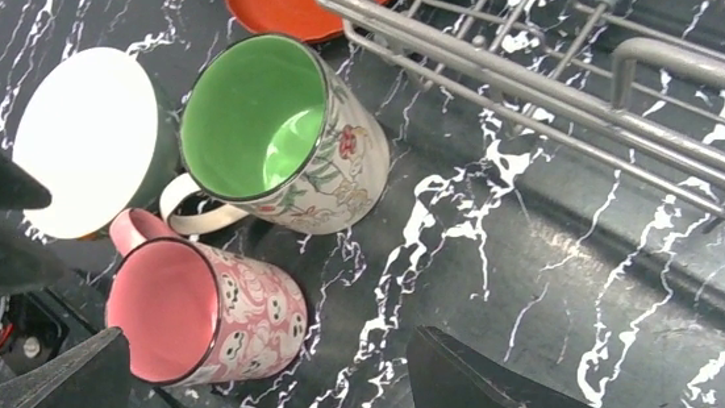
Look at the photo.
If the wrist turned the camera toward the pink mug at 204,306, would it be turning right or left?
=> Left.
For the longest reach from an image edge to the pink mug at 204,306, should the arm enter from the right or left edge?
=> Right.
